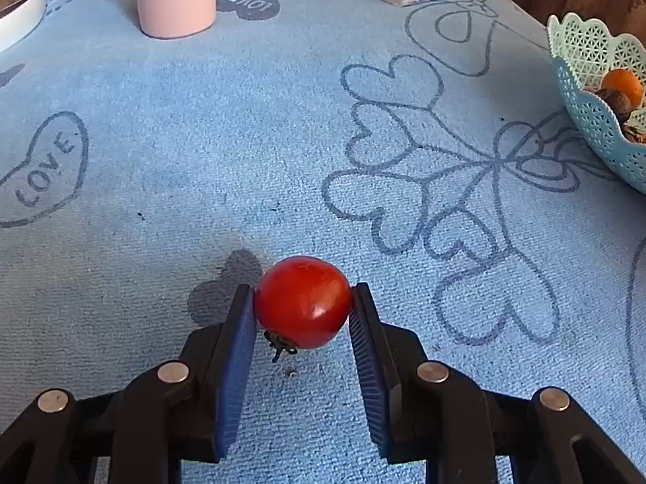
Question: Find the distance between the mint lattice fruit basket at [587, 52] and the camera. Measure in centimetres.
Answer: 28.8 centimetres

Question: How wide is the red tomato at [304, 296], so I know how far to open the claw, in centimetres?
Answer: 2.7 centimetres

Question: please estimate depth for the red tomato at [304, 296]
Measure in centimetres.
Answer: 11.1 centimetres

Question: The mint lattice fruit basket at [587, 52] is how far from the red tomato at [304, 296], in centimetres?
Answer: 35.0 centimetres

